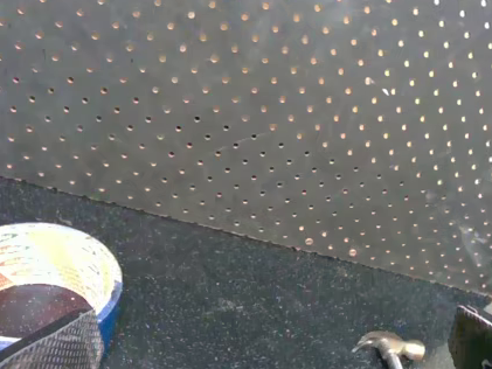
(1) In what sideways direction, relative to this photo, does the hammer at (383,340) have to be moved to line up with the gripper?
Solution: left
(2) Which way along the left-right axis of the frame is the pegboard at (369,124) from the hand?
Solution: right
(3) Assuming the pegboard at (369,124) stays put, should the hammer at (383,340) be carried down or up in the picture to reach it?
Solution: up
